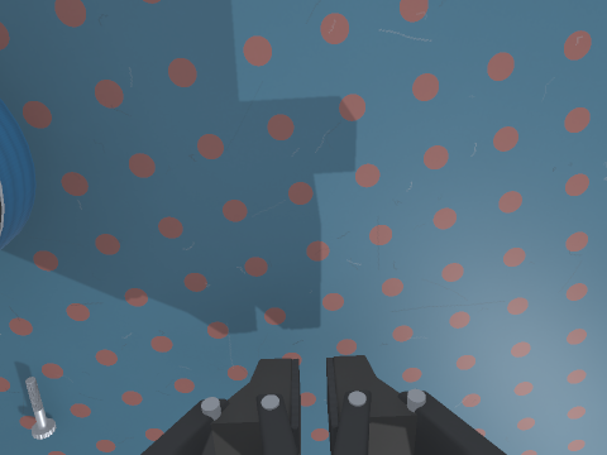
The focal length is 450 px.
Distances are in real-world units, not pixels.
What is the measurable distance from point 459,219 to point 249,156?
0.063 meters

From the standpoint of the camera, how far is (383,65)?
111mm

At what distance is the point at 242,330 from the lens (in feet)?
0.479

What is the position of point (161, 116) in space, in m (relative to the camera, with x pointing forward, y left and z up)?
(0.115, 0.036, 0.028)

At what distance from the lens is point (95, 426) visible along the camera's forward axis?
163 millimetres

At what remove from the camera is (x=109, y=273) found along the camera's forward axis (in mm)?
135

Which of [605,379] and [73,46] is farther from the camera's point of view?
[605,379]

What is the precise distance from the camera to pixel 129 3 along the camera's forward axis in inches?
4.08

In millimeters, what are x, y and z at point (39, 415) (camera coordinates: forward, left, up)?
(153, 89, -63)

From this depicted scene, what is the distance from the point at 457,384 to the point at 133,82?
14.2 centimetres

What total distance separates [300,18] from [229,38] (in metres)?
0.018

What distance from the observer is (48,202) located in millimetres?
125

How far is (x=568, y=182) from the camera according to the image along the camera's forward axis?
12.6 centimetres

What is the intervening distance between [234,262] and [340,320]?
0.040 metres

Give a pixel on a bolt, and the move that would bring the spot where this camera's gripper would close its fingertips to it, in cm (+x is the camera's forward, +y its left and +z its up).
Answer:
(42, 421), offset (1.9, 9.2, -2.0)

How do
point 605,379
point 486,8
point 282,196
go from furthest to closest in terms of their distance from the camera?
point 605,379
point 282,196
point 486,8

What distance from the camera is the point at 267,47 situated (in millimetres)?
108

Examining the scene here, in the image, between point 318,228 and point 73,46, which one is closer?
point 73,46
